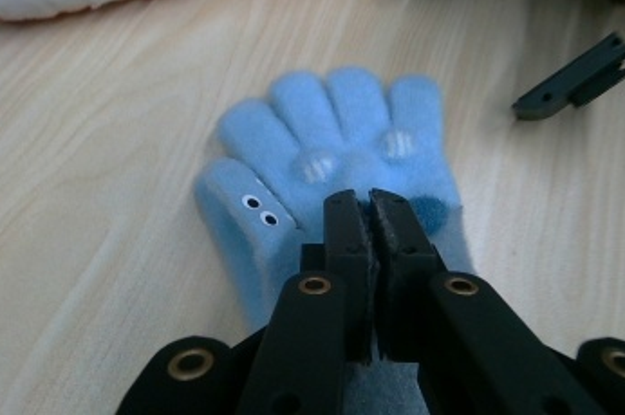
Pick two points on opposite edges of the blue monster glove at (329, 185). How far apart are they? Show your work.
Real size ≈ 8.6 cm
Edge pixels: (204, 219), (443, 155)
Size in pixels = √((443 - 204)² + (219 - 155)²) = 247 px
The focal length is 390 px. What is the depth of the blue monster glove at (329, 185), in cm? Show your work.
Distance from the camera = focal length · real size / size in pixels = 390 · 8.6 / 247 = 13.6 cm
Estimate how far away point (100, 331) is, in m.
0.117
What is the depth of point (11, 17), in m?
0.145
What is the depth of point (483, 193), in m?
0.153
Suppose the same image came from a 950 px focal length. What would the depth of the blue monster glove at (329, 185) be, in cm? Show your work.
Distance from the camera = focal length · real size / size in pixels = 950 · 8.6 / 247 = 33.1 cm
